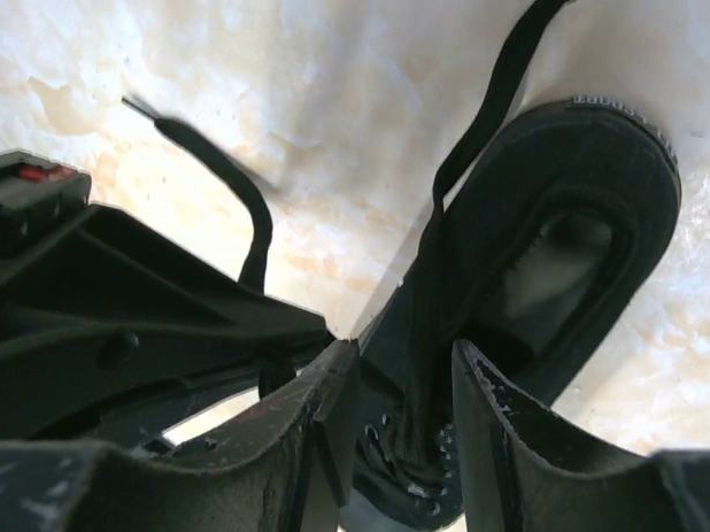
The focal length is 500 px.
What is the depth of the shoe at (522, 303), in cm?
16.4
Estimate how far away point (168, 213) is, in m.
0.27
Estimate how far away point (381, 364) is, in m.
0.21
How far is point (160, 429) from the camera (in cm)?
12.7
